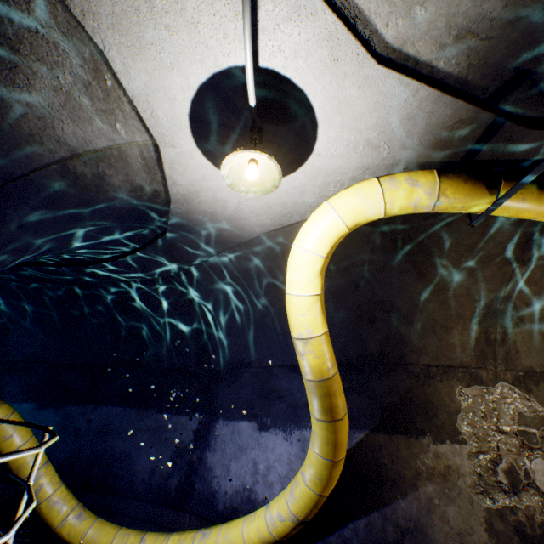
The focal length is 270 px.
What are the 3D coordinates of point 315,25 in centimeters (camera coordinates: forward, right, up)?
(169, 27, 153)

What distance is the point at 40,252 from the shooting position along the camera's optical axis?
135 inches

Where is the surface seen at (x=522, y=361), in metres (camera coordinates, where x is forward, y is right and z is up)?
(3.90, 3.59, -1.29)

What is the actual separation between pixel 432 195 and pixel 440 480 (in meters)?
3.49

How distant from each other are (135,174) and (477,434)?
5.33 meters

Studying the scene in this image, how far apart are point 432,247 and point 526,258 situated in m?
1.29

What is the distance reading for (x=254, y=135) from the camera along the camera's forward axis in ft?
7.63

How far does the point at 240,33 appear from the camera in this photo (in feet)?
5.72

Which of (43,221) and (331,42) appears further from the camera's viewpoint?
(43,221)

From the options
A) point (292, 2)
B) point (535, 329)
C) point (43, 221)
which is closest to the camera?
point (292, 2)

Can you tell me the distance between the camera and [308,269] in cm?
281

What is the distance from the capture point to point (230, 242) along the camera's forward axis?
4062 mm

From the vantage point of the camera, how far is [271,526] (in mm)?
3471

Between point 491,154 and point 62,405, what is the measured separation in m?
9.35

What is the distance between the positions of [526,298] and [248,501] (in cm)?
526

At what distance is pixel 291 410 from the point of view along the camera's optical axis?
4.46 m

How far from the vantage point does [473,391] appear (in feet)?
12.5

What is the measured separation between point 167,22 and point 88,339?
744 centimetres

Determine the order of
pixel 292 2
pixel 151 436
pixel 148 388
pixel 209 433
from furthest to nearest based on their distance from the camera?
1. pixel 148 388
2. pixel 151 436
3. pixel 209 433
4. pixel 292 2

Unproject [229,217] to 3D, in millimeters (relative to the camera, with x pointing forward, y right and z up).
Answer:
(3498, -541, 705)

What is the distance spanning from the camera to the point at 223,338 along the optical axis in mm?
5789

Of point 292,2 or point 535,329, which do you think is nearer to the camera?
point 292,2

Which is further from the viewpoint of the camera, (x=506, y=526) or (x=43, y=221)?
(x=506, y=526)
